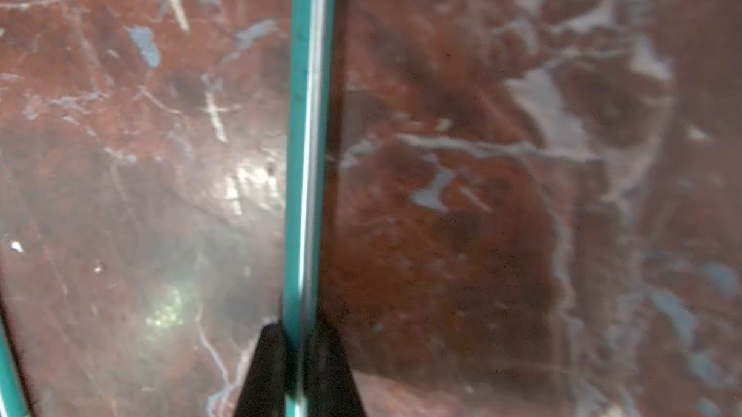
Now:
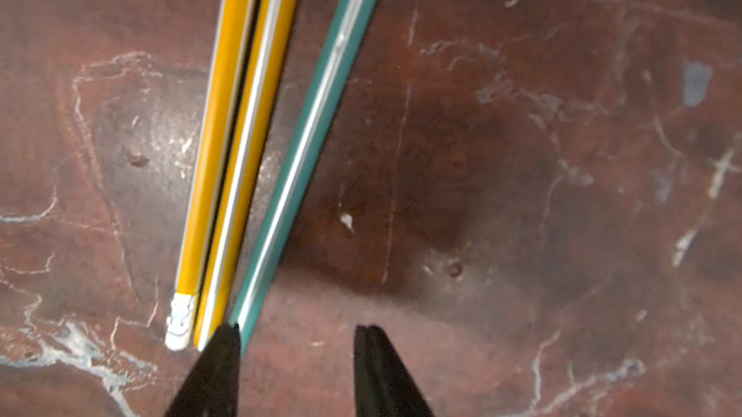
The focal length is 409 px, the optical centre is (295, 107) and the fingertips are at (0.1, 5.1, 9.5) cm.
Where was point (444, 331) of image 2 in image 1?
[132, 323]
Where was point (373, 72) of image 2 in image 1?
out of view
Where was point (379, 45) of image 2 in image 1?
out of view
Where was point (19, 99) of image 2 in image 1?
out of view
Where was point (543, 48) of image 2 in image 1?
[38, 59]
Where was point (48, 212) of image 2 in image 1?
out of view
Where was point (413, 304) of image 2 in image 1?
[95, 306]
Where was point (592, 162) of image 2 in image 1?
[126, 142]
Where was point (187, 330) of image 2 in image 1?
out of view
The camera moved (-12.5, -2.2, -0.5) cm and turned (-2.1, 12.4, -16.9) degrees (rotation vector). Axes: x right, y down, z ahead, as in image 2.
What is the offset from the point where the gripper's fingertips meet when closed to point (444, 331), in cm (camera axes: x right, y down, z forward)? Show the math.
Match in image 1: (132, 323)
Lens distortion: small
Corrected for the turn = (132, 323) rotated by (2.1, -12.4, 16.9) degrees = (-41, 256)
Disparity in x = -41 - 444 = -485 px
Pixels from centre = -41 - 295 = -336 px
Depth = (focal length × move right - pixels from centre × move ahead) / disparity = (409 × (-12.5) - (-336) × (-0.5)) / (-485) = (-5112.5 - 168) / (-485) = -5280.5 / (-485) = 10.9 cm
Right of the camera ≈ 4.0 cm
Down from the camera ≈ 5.6 cm
From the fingertips = (right, down, depth) - fingertips = (4.0, 5.6, 10.9) - (0.1, 5.1, 9.5) = (3.9, 0.5, 1.4) cm
Between the fingers? maybe
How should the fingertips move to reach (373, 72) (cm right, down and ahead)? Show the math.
Match in image 1: out of view, so can't triangulate
Depth by eye ≈ 9.3 cm
Right of the camera = (x - centre x) × depth / focal length = (373 - 295) × 9.3 / 409 = 1.8 cm
Down from the camera = (y - centre y) × depth / focal length = (72 - 107) × 9.3 / 409 = -0.8 cm
From the fingertips = (right, down, depth) - fingertips = (1.8, -0.8, 9.3) - (0.1, 5.1, 9.5) = (1.7, -5.9, -0.2) cm
Between the fingers? no
